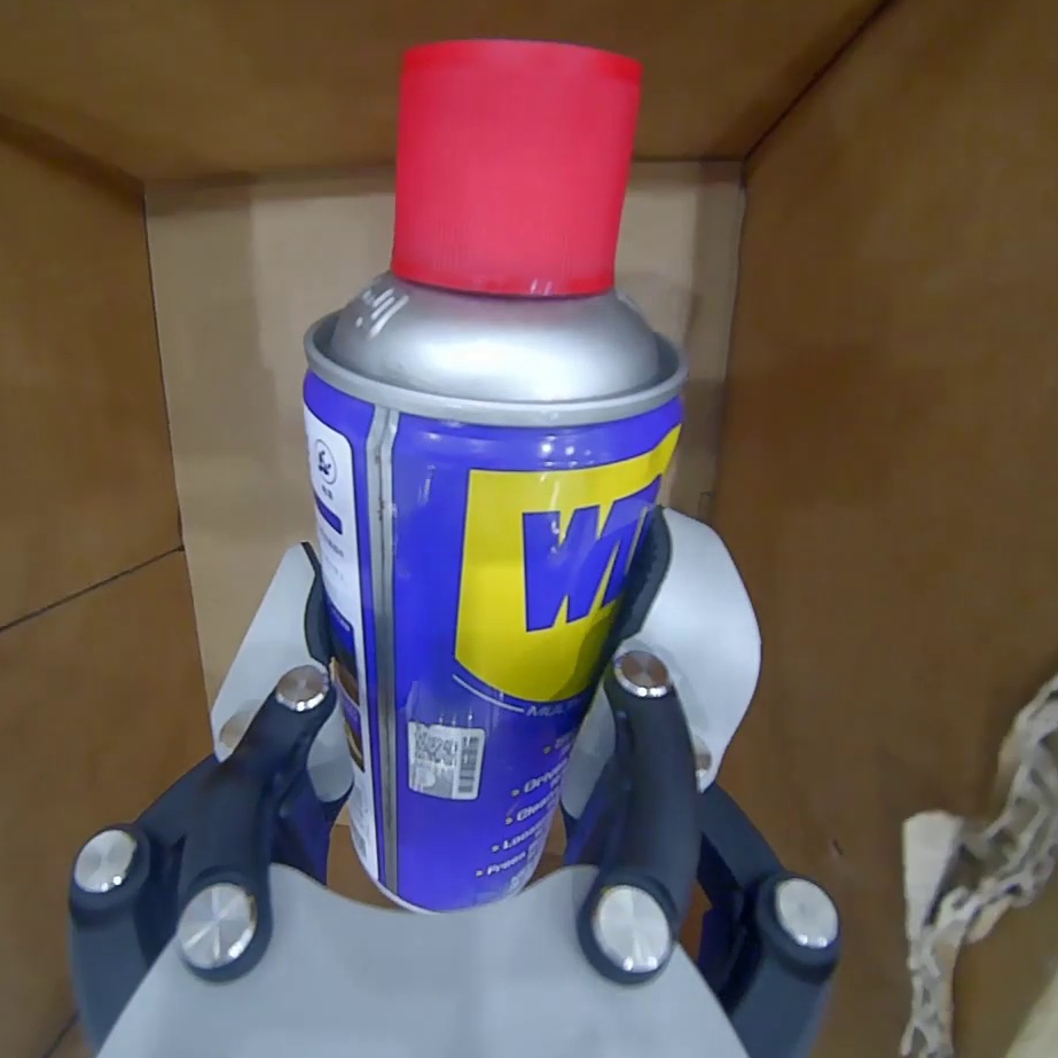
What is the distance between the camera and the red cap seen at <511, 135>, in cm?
6.1

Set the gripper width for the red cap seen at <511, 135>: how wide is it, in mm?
30

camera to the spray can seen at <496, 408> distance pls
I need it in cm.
6.7

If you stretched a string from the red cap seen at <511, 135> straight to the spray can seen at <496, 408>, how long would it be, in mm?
32

